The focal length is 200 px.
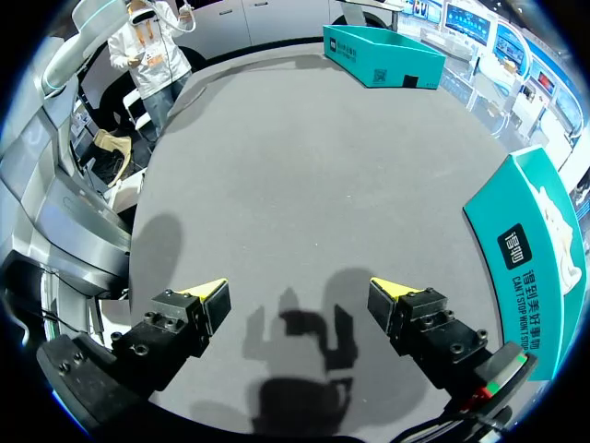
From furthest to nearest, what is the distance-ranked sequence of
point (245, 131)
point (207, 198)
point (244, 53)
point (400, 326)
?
point (244, 53)
point (245, 131)
point (207, 198)
point (400, 326)

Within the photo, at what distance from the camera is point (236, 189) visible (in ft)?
1.018

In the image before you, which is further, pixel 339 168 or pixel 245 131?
pixel 245 131

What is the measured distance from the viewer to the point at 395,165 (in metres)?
0.303

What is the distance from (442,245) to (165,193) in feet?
1.640

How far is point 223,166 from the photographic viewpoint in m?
0.340

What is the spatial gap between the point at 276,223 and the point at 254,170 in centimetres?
11.1

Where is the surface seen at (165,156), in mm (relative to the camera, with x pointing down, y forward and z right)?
(-138, 386, -329)

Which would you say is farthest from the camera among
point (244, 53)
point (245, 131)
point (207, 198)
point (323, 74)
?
point (244, 53)

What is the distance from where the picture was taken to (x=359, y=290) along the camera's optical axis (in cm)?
21.9

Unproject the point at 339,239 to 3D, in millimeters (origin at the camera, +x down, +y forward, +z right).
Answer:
(36, 254, 54)

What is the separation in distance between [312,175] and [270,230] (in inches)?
4.30

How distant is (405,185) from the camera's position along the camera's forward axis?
28.3cm

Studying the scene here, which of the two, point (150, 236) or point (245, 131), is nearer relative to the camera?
point (150, 236)

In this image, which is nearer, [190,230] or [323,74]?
[190,230]

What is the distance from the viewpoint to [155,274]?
24.9 centimetres

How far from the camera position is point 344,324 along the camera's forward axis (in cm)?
20.2

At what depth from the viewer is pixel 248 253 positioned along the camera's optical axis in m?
0.257

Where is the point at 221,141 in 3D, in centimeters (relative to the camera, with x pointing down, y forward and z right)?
(-15.1, 37.7, -16.6)

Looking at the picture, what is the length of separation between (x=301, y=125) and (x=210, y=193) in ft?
0.732

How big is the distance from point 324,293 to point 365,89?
0.502 meters

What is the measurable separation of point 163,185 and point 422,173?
0.507 meters

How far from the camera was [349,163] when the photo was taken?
0.312 meters
